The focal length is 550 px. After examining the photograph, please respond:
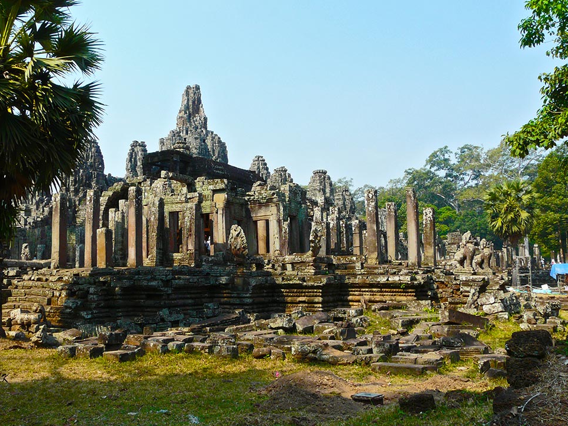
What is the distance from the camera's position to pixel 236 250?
17.5 m

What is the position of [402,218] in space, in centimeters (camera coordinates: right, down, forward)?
(1309, 55, 6116)

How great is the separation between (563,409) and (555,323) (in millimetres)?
8420

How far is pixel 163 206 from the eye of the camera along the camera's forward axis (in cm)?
2123

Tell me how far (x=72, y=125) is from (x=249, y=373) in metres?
6.11

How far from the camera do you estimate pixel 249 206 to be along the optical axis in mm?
28074

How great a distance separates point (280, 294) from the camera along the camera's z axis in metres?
15.8

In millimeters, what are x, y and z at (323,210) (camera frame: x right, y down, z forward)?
(2271, -119, 31457)

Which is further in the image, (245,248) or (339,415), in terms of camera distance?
(245,248)

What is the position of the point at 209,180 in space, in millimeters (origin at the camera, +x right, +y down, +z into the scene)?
(-3685, -1600, 27229)

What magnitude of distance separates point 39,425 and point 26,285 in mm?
10245

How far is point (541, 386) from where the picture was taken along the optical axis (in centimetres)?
453

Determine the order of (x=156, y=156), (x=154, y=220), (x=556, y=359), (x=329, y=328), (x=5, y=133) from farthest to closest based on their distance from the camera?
(x=156, y=156) → (x=154, y=220) → (x=329, y=328) → (x=5, y=133) → (x=556, y=359)

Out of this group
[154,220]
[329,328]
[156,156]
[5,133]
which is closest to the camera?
[5,133]

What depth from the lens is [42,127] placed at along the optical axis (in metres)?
10.3

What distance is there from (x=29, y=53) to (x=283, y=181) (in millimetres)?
29390

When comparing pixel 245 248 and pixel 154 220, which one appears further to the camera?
pixel 154 220

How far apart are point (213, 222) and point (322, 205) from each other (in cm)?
1039

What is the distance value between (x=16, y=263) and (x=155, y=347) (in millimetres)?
16193

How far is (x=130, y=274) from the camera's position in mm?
14132

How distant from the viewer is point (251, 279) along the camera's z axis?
15.3 m

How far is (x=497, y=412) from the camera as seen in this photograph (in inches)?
167

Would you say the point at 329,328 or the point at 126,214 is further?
the point at 126,214
